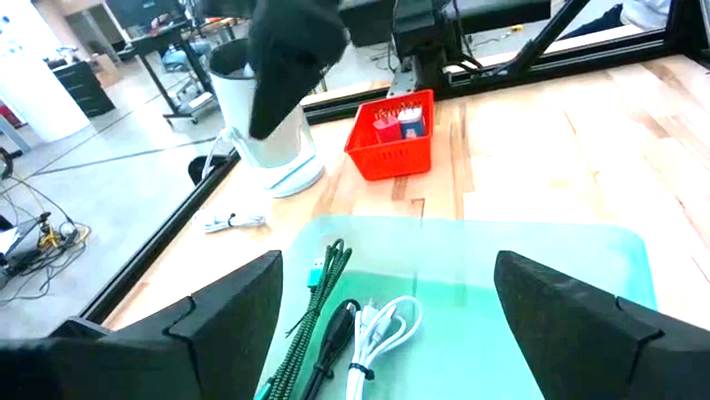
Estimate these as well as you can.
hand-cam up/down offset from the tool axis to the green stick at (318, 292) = down by 12.4 cm
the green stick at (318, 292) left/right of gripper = left
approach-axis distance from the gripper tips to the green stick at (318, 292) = 17.2 cm
